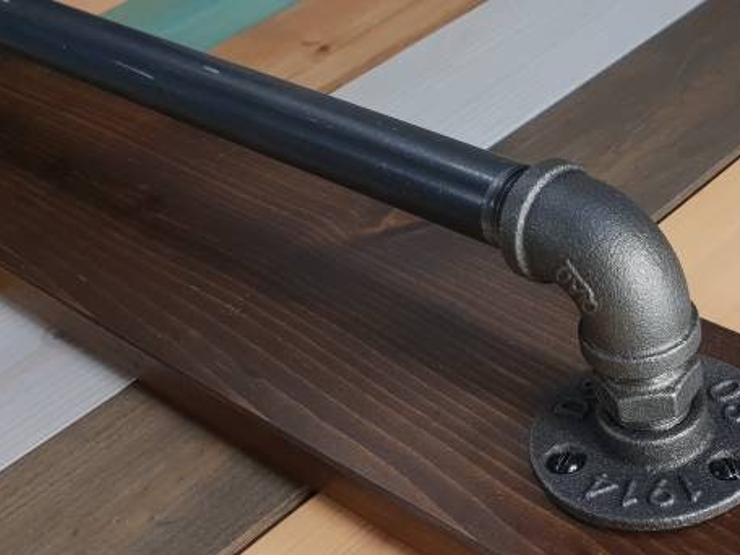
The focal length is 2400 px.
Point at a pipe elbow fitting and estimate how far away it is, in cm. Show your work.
Location: (610, 288)
Edges: (536, 167), (685, 416)
Span in pixels = √((685 - 536)² + (416 - 167)²) = 290 px
Physical span ≈ 8.2 cm
Distance from the camera = focal length · physical span / span in pixels = 2400 · 8.2 / 290 = 67.9 cm
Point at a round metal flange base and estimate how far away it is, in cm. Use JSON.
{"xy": [658, 482], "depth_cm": 70.1}
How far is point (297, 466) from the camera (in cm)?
75.4
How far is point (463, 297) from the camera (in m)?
0.794
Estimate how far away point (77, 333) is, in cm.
83.1
